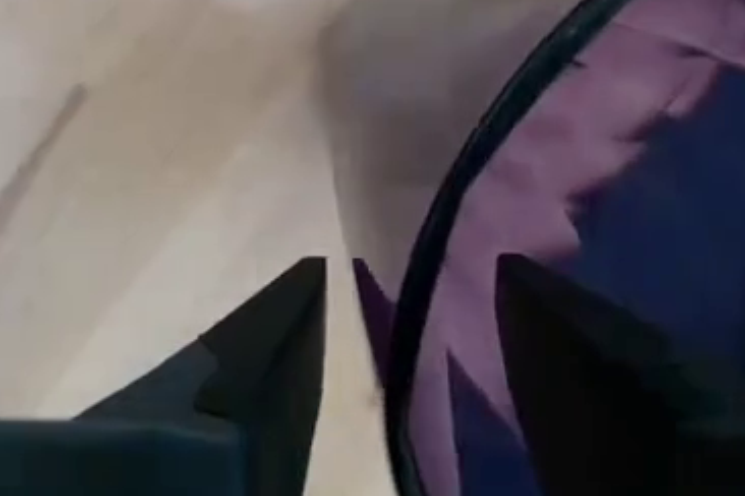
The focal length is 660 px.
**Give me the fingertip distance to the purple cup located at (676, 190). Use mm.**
About 174 mm.

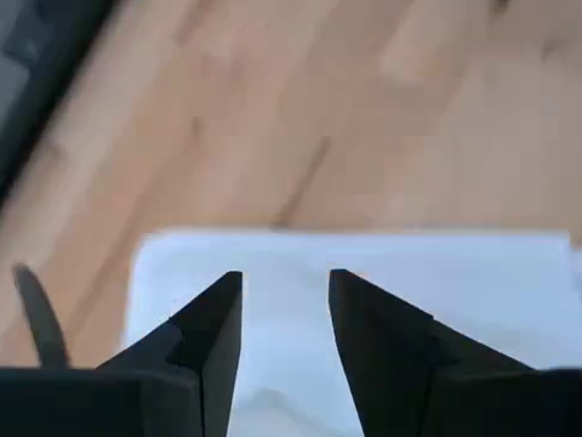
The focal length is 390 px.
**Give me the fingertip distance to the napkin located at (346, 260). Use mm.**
About 112 mm.

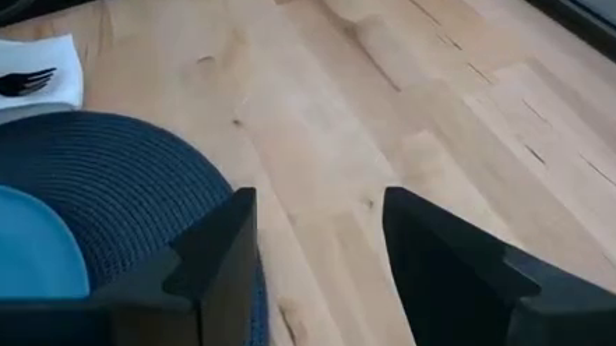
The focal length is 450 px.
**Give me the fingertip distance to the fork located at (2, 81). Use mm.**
About 441 mm.

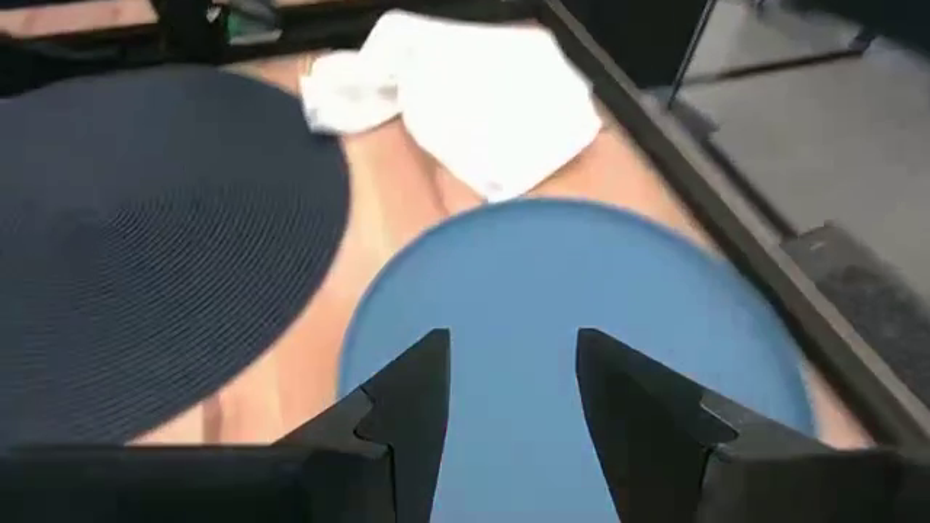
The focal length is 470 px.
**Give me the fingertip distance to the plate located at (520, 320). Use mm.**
About 201 mm.

